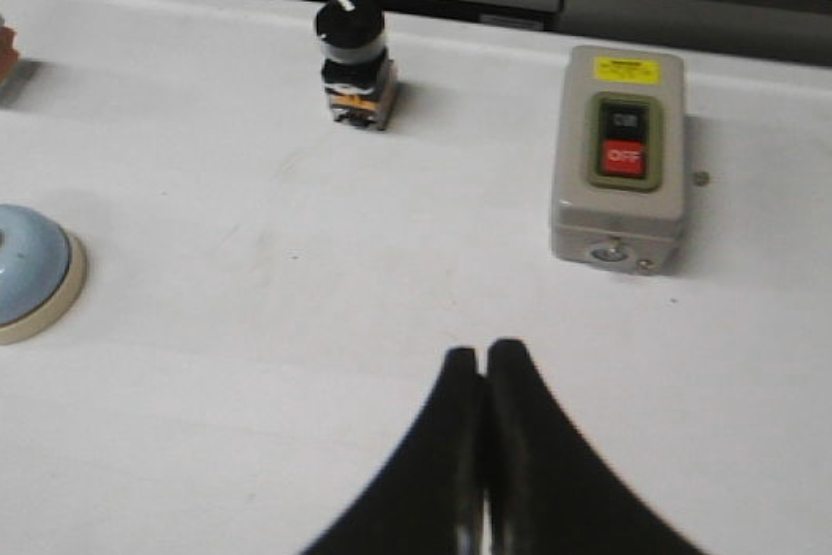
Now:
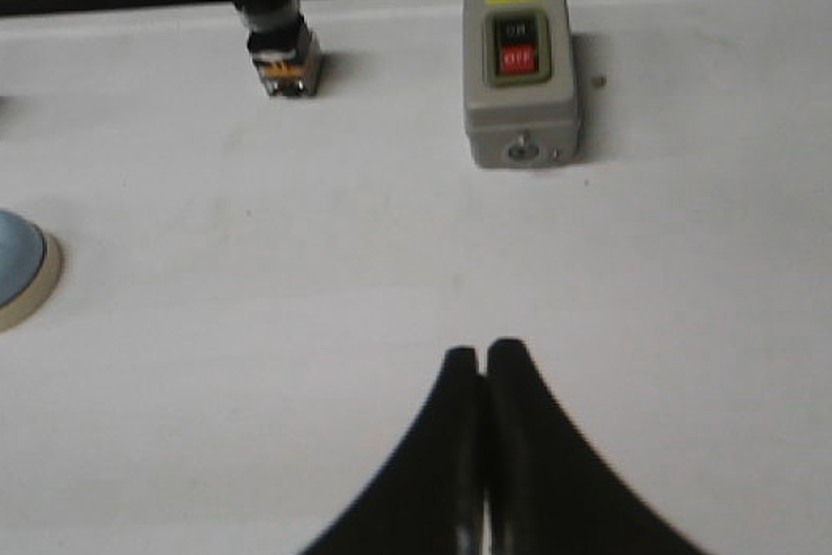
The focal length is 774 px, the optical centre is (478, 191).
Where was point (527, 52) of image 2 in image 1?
[634, 151]
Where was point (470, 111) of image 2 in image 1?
[560, 205]
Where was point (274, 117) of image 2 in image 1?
[337, 147]
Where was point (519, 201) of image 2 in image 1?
[592, 308]
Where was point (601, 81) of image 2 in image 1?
[705, 178]
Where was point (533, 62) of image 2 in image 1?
[640, 164]
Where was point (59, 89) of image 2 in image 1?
[108, 69]
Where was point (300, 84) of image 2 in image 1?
[370, 117]
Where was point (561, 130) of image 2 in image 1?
[658, 244]
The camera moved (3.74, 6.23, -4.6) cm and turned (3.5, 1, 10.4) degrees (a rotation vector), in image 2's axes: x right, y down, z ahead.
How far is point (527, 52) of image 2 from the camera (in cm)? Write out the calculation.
Match in image 1: (634, 151)
Lens distortion: small
With the camera's turn undone = (634, 151) rotated by (-3.5, -1, -10.4) degrees = (614, 172)
Shift in y = 172 - 52 = 120 px
Pixels from centre = 172 - 191 = -19 px
Depth = (focal length * move down - pixels from centre * move ahead) / shift = (774 * 6.23 - (-19) * (-4.6)) / 120 = (4822.02 - 87.4) / 120 = 4734.62 / 120 = 39.5 cm
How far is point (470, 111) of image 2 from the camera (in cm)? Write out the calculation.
Match in image 1: (560, 205)
Lens distortion: small
With the camera's turn undone = (560, 205) rotated by (-3.5, -1, -10.4) degrees = (552, 238)
Shift in y = 238 - 111 = 127 px
Pixels from centre = 238 - 191 = 47 px
Depth = (focal length * move down - pixels from centre * move ahead) / shift = (774 * 6.23 - 47 * (-4.6)) / 127 = (4822.02 - (-216.2)) / 127 = 5038.22 / 127 = 39.7 cm
